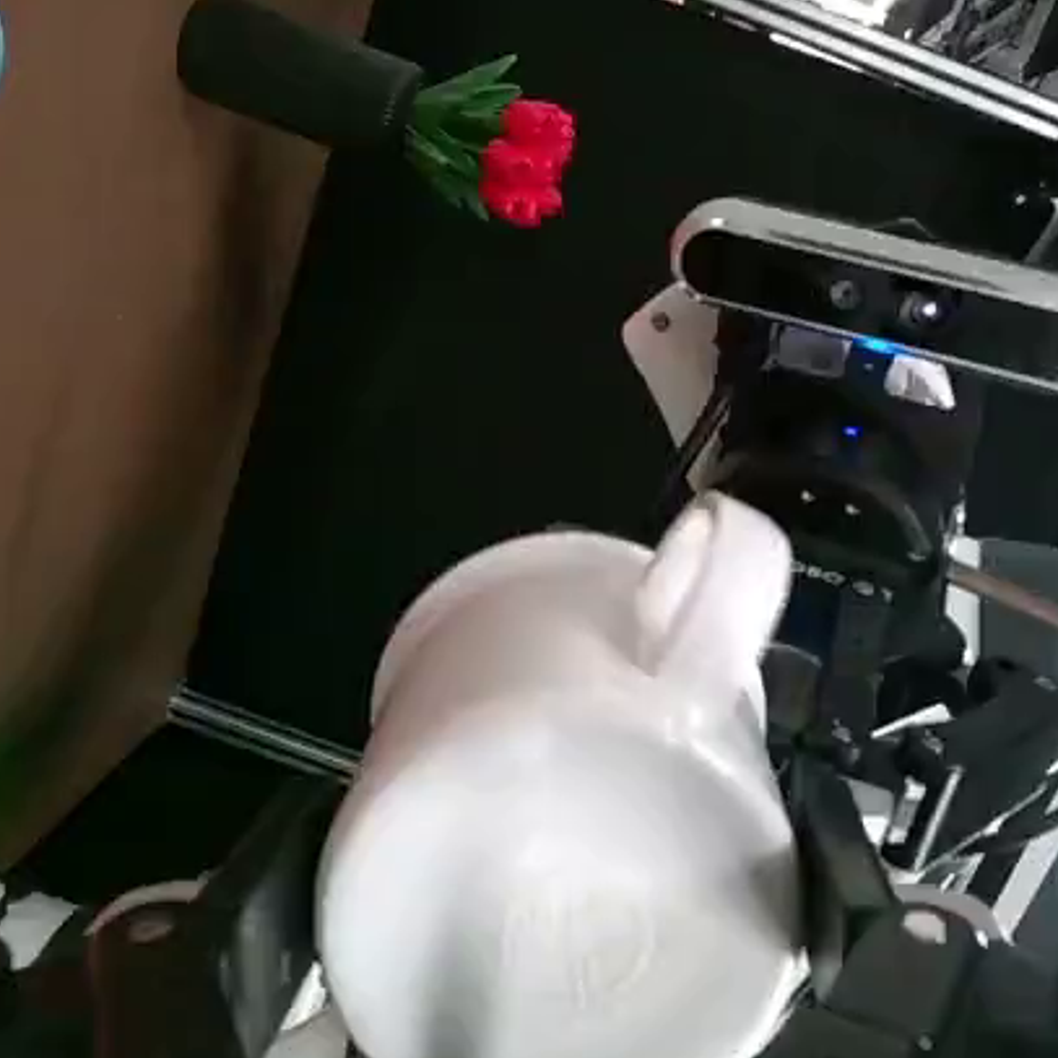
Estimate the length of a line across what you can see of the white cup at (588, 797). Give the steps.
Real size: about 5.5 cm
Edges: (345, 805), (779, 791)
Apparent size = sqrt((779 - 345)^2 + (805 - 791)^2) = 434 px
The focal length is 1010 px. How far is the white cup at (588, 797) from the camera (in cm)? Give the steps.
Depth = focal length * real size / apparent size = 1010 * 5.5 / 434 = 12.8 cm
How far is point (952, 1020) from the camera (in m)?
0.088
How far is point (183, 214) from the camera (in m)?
0.963
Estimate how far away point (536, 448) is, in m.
1.332
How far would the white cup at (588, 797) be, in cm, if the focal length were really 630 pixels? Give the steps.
Depth = focal length * real size / apparent size = 630 * 5.5 / 434 = 8.0 cm
